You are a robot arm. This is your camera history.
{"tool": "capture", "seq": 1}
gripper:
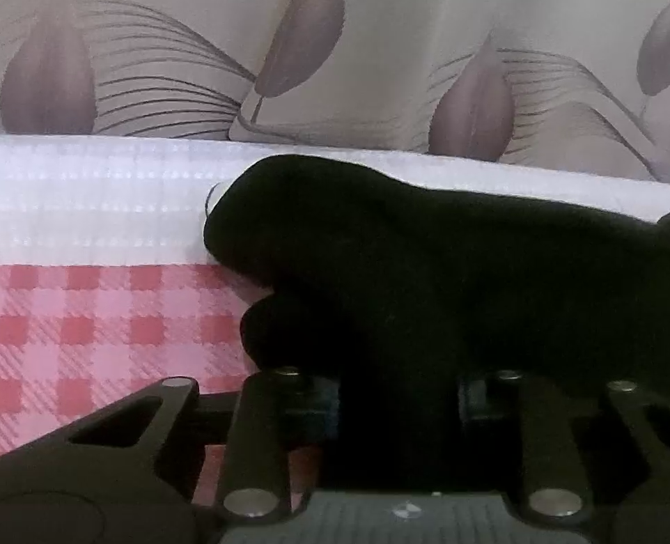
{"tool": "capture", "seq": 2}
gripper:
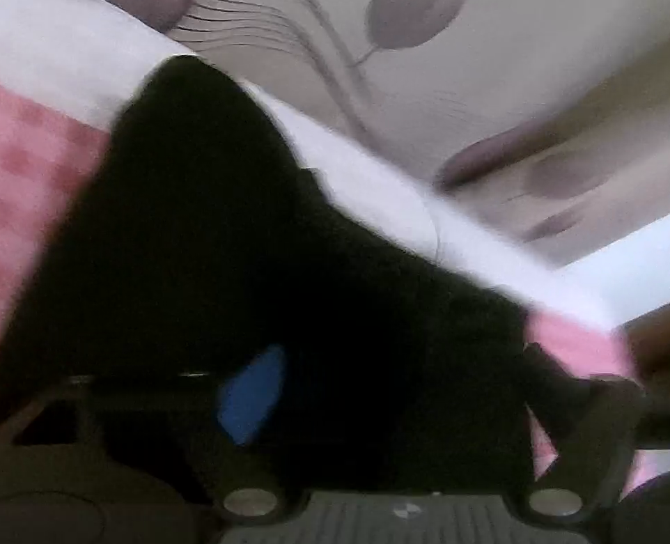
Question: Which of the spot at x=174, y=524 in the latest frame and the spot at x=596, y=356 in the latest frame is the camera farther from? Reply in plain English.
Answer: The spot at x=596, y=356 in the latest frame.

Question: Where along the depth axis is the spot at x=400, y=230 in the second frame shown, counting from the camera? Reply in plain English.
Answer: Somewhere near 35.7 centimeters.

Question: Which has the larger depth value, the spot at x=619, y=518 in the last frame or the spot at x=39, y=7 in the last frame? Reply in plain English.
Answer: The spot at x=39, y=7 in the last frame is more distant.

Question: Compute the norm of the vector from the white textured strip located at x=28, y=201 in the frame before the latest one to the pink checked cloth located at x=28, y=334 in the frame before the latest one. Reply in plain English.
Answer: Best guess: 7.3 centimeters.

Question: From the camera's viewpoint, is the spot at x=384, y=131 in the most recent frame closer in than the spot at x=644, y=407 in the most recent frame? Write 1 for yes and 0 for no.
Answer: 0

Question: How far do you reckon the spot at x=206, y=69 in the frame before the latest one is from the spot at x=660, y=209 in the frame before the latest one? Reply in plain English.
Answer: 31.2 centimeters

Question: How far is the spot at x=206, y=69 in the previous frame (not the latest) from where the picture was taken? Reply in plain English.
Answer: About 22.9 centimeters.

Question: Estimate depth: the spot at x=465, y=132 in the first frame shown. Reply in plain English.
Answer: Around 28.9 centimeters.

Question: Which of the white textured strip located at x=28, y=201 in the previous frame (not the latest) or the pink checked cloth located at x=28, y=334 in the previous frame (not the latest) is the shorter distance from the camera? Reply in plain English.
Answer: The pink checked cloth is closer to the camera.

